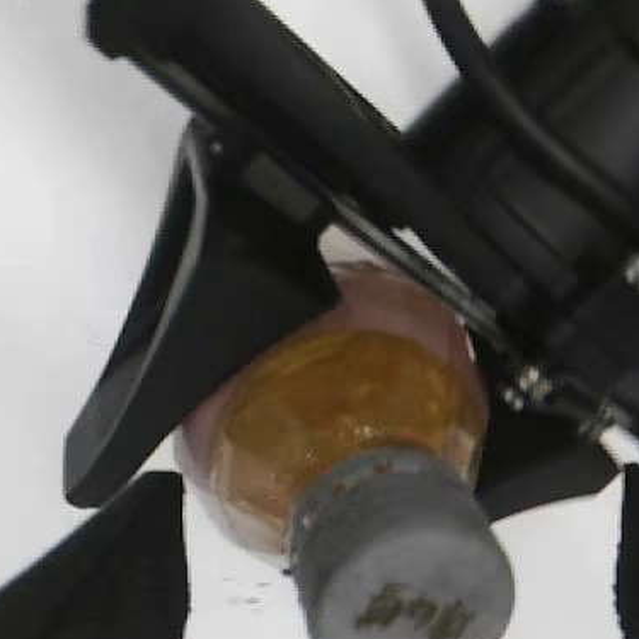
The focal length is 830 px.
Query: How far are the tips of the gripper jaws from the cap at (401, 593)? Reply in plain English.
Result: The fingertips are 1.3 cm from the cap at (401, 593).
